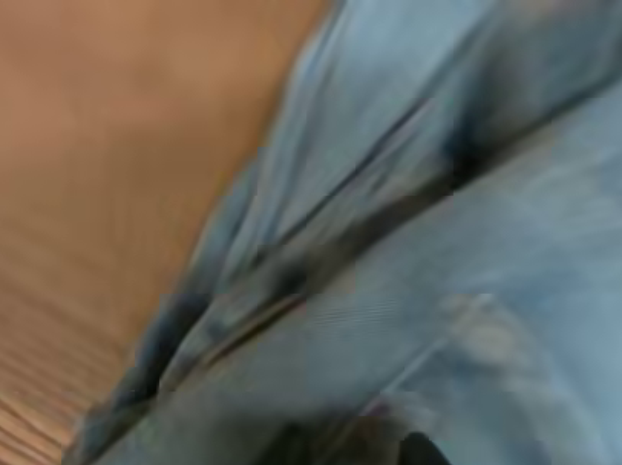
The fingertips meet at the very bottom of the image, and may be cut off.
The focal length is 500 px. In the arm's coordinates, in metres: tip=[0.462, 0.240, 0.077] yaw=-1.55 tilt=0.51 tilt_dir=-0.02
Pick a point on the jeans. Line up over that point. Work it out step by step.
Jeans: pixel (556, 306)
Where the gripper would land: (350, 388)
Offset right in the picture ~ 0.075 m
Offset up in the picture ~ 0.027 m
Picture right, in the arm's axes = (cos(yaw), sin(yaw)) = (cos(-1.55), sin(-1.55)) = (0.021, -1.000)
Picture up, in the arm's axes = (-sin(yaw), cos(yaw)) = (1.000, 0.021)
Move = offset right * picture right + offset up * picture up = 0.075 * (0.021, -1.000) + 0.027 * (1.000, 0.021) = (0.029, -0.074) m
Goal = tip + move = (0.462, 0.240) + (0.029, -0.074) = (0.491, 0.166) m
Length of the move = sqrt(0.029**2 + (-0.074)**2) = 0.079 m
Lined up before moving (within 0.02 m)? 0.079 >= 0.02, so no
